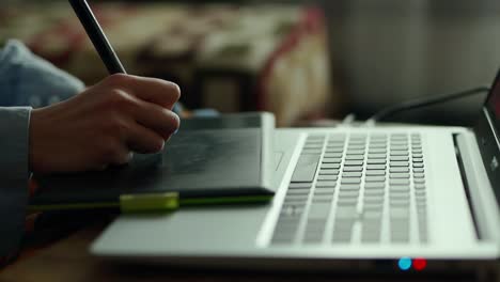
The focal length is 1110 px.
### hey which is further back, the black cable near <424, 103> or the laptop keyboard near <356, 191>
The black cable

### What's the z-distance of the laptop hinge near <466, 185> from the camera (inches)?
30.0 inches

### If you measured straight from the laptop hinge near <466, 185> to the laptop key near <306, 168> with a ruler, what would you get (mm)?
114 millimetres

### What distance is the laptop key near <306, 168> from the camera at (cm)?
79.8 centimetres

